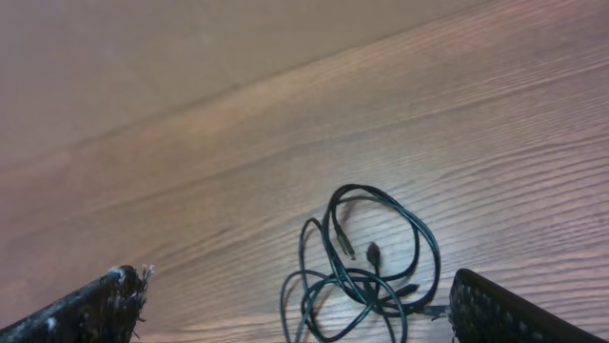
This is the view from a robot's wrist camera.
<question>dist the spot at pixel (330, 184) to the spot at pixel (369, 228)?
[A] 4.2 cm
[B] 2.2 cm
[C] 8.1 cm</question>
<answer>[C]</answer>
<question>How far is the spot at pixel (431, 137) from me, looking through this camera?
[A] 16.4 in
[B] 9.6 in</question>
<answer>[A]</answer>
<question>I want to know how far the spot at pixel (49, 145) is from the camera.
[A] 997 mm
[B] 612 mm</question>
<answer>[B]</answer>
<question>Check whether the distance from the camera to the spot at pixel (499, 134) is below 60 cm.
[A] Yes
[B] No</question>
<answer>[A]</answer>
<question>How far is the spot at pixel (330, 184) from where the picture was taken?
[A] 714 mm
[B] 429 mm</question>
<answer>[B]</answer>
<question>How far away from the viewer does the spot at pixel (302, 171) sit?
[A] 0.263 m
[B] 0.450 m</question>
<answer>[B]</answer>
